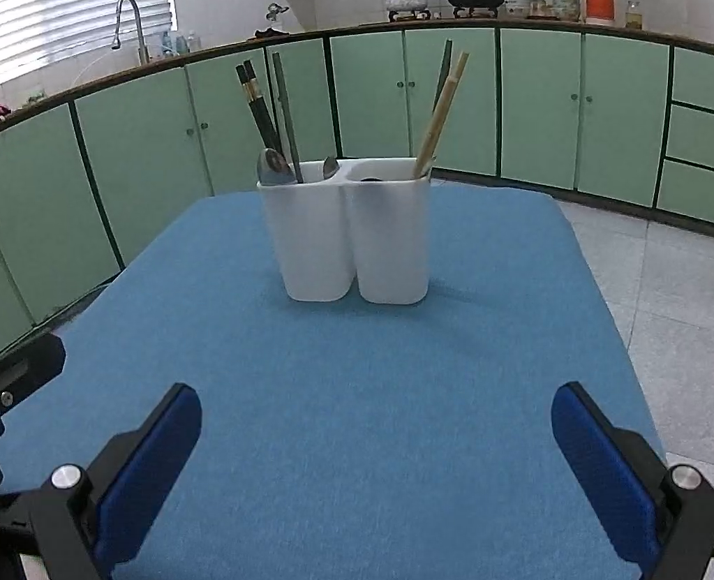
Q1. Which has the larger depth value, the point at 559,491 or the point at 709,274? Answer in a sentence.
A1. In this photo, of the point at 559,491 and the point at 709,274, the more distant one is the point at 709,274.

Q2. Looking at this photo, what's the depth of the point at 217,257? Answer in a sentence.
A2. In this image, the depth of the point at 217,257 is roughly 520 millimeters.

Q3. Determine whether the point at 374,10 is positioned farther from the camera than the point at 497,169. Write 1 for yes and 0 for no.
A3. 1

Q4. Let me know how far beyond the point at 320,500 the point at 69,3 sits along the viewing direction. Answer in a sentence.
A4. Along the depth axis, the point at 69,3 lies beyond the point at 320,500 by 1053 millimeters.

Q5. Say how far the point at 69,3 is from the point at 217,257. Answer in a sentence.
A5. Between the point at 69,3 and the point at 217,257, the distance is 1877 millimeters.

